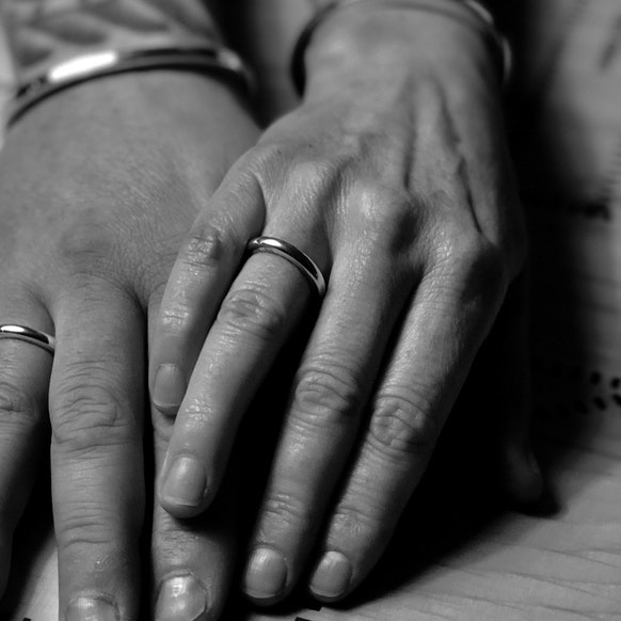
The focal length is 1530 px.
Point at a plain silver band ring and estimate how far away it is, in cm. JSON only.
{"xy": [290, 258], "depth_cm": 35.4}
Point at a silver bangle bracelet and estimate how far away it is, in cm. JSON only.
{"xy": [129, 65], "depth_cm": 44.4}
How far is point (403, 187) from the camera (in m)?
0.38
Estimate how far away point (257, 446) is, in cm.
35.3
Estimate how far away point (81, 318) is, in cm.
36.4
